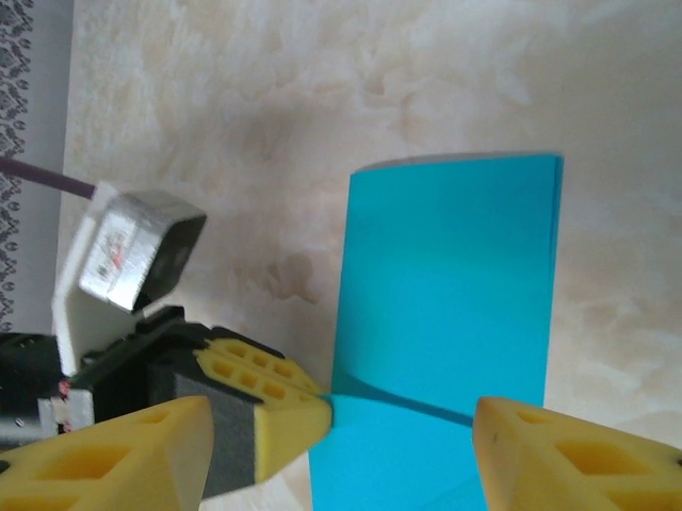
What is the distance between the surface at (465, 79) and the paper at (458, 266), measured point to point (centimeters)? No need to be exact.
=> Roughly 8 cm
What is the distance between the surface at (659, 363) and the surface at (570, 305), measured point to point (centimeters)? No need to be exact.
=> Roughly 3 cm
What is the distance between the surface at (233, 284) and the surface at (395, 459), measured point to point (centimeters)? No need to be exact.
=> Roughly 15 cm
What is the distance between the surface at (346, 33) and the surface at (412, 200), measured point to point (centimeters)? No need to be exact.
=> Roughly 10 cm
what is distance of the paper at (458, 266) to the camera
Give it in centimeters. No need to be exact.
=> Roughly 17 cm
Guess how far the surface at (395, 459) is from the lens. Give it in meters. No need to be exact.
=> Roughly 0.18 m
